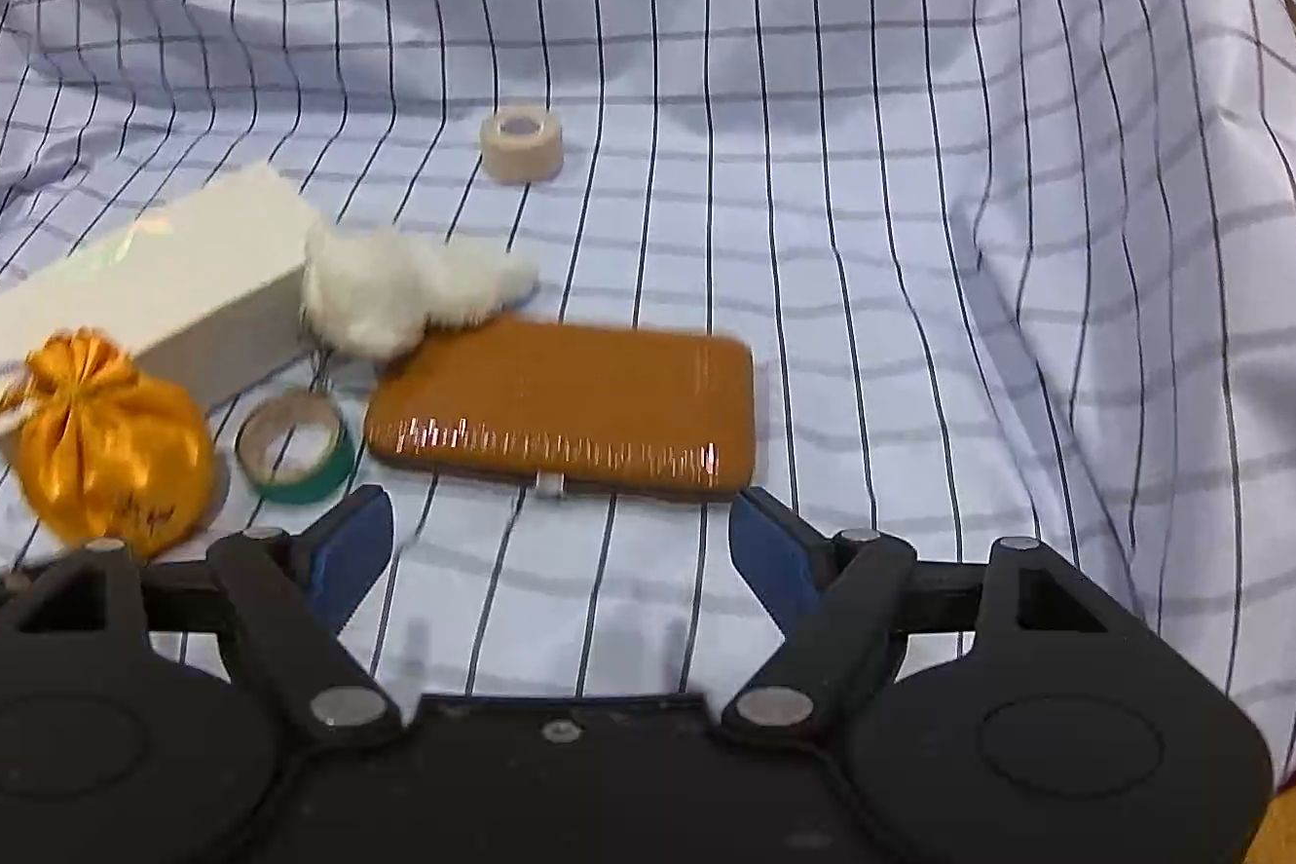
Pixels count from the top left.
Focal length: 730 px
[request] Quick check: is the beige tape roll less than 10 cm wide?
[reply] Yes
[request] To get to the shiny orange drawstring pouch, which way along the depth axis does the beige tape roll move, closer to the camera or farther from it?
[reply] Closer
[request] Camera directions only: what left/right, up/down and forward/back move takes the shiny orange drawstring pouch at (111, 455) to the fluffy white toy at (377, 288)?
[reply] 8.6 cm to the right, 6.0 cm up and 6.0 cm forward
[request] Should the white box at (198, 288) be moved right or left so that it lands in the horizontal middle of the photo?
[reply] Right
[request] To head to the shiny orange drawstring pouch, should the white box at (198, 288) move down or up in the image?
[reply] Down
[request] Can you tell whether the white box at (198, 288) is farther from the camera or closer to it than the beige tape roll?
[reply] Closer
[request] Does the shiny orange drawstring pouch appear to the left or to the right of the beige tape roll in the frame?
[reply] Left
